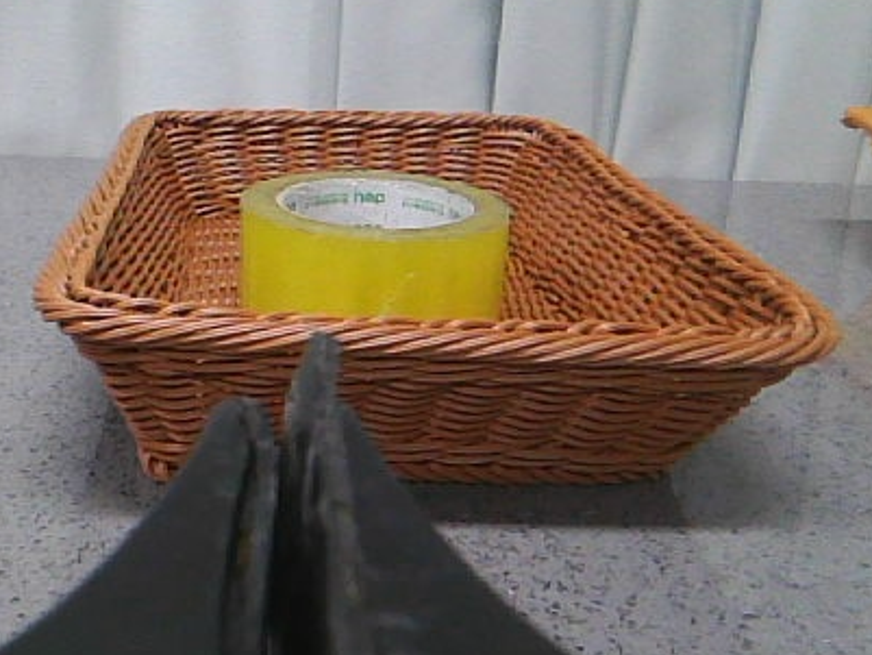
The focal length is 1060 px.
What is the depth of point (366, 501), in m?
0.092
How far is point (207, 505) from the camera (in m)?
0.093
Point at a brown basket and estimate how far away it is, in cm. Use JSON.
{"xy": [436, 347], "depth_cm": 29.4}
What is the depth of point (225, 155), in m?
0.612
